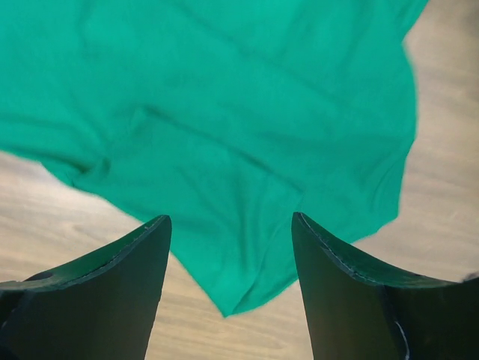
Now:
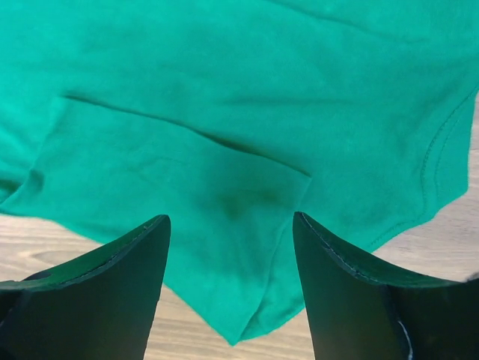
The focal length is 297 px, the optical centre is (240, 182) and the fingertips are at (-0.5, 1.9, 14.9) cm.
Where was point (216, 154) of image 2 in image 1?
[242, 167]
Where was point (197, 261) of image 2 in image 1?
[210, 246]
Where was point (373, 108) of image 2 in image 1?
[348, 154]
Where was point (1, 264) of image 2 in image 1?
[44, 232]
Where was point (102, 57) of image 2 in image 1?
[178, 89]
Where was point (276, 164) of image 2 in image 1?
[282, 180]
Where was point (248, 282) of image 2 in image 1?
[246, 267]
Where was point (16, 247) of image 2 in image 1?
[63, 218]
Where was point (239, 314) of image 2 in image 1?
[234, 292]
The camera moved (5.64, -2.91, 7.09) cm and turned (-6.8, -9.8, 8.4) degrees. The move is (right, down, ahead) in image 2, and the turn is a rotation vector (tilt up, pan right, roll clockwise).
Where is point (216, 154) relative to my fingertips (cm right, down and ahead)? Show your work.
Match in image 1: (242, 167)
Lens distortion: small
With the camera's turn undone = (242, 167) rotated by (6.8, 9.8, -8.4) degrees = (289, 127)
Disparity in x = 289 - 216 = 73 px
Pixels from centre = 289 - 240 = 49 px
Depth = (focal length · move right - pixels from centre · move ahead) / disparity = (297 · 5.64 - 49 · 7.09) / 73 = (1675.08 - 347.41) / 73 = 1327.67 / 73 = 18.2 cm
Right of the camera = (x - centre x) · depth / focal length = (216 - 240) · 18.2 / 297 = -1.5 cm
Down from the camera = (y - centre y) · depth / focal length = (154 - 182) · 18.2 / 297 = -1.7 cm
Offset = (right, down, depth) - fingertips = (-1.5, -1.7, 18.2) - (-0.5, 1.9, 14.9) = (-1.0, -3.6, 3.3) cm
Between the fingers? no
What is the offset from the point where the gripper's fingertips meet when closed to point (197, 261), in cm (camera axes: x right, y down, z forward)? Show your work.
Match in image 1: (210, 246)
Lens distortion: small
With the camera's turn undone = (210, 246) rotated by (6.8, 9.8, -8.4) degrees = (268, 210)
Disparity in x = 268 - 197 = 71 px
Pixels from centre = 268 - 240 = 28 px
Depth = (focal length · move right - pixels from centre · move ahead) / disparity = (297 · 5.64 - 28 · 7.09) / 71 = (1675.08 - 198.52) / 71 = 1476.56 / 71 = 20.8 cm
Right of the camera = (x - centre x) · depth / focal length = (197 - 240) · 20.8 / 297 = -3.0 cm
Down from the camera = (y - centre y) · depth / focal length = (261 - 182) · 20.8 / 297 = 5.5 cm
Offset = (right, down, depth) - fingertips = (-3.0, 5.5, 20.8) - (-0.5, 1.9, 14.9) = (-2.5, 3.6, 5.9) cm
Between the fingers? no
